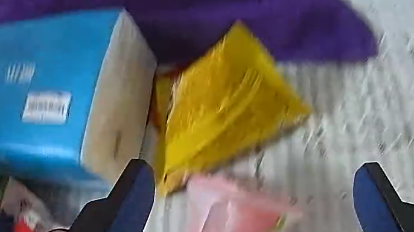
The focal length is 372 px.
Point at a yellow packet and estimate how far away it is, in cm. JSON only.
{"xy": [227, 101], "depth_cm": 15.6}
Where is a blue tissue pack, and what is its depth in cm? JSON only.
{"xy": [27, 83], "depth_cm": 15.5}
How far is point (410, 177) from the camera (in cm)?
16.6
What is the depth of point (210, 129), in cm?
15.9
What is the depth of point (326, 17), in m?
0.21
